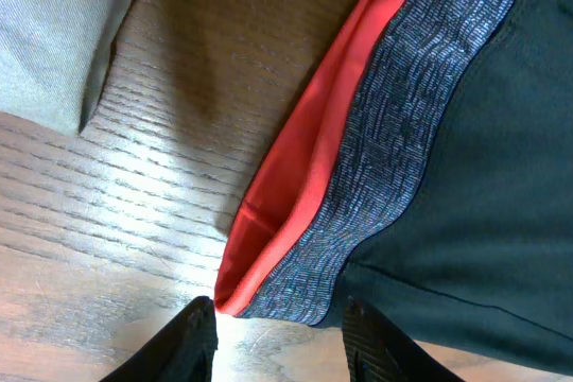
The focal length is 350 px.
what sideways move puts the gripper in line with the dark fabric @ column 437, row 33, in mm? right 56 mm
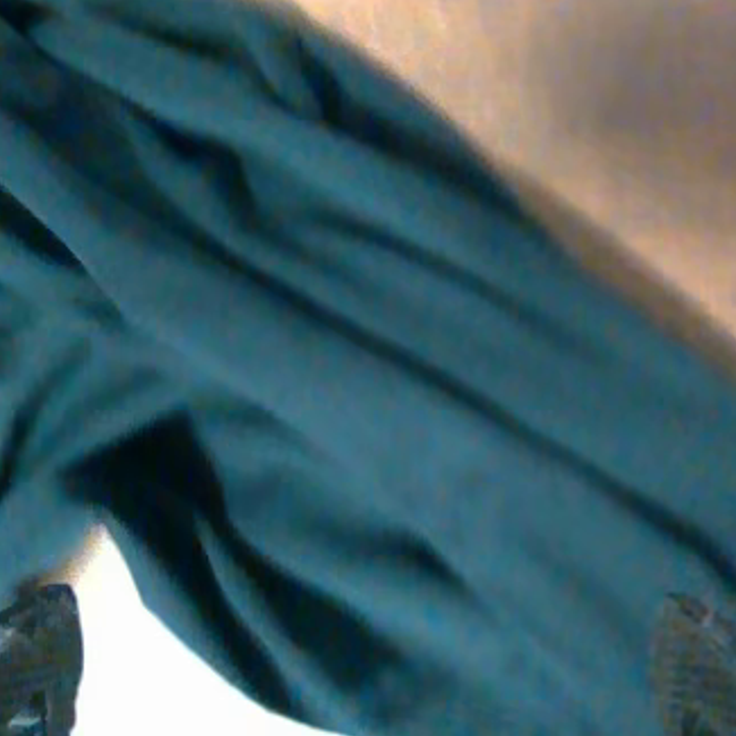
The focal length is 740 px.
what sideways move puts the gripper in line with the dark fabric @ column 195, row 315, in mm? left 56 mm
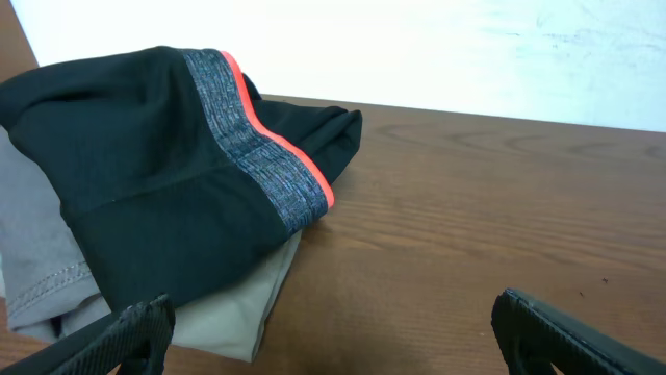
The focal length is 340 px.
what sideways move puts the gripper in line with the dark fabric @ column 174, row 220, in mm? left 91 mm
